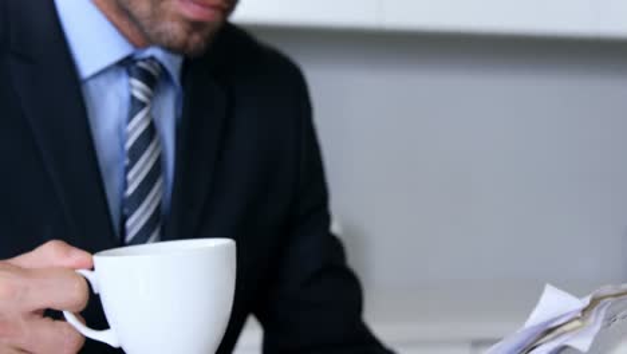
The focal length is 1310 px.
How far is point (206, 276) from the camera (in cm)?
90.9
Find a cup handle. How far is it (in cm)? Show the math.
Position in the image: (85, 329)
Edges: (78, 271), (99, 341)
Size in the image = sqrt((99 - 78)^2 + (341 - 271)^2) = 73 px
Actual size: about 5.2 cm
Depth = focal length * actual size / size in the image = 1310 * 5.2 / 73 = 93.3 cm
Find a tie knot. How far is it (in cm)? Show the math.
Position in the image: (145, 74)
Edges: (142, 91), (146, 58)
Size in the image = sqrt((146 - 142)^2 + (91 - 58)^2) = 33 px
Actual size: about 3.5 cm
Depth = focal length * actual size / size in the image = 1310 * 3.5 / 33 = 138.9 cm
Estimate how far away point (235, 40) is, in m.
1.584
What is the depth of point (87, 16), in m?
1.354
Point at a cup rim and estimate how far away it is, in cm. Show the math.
Position in the image: (164, 248)
Edges: (94, 255), (233, 242)
Size in the image = sqrt((233 - 94)^2 + (255 - 242)^2) = 140 px
Actual size: about 10.3 cm
Depth = focal length * actual size / size in the image = 1310 * 10.3 / 140 = 96.4 cm
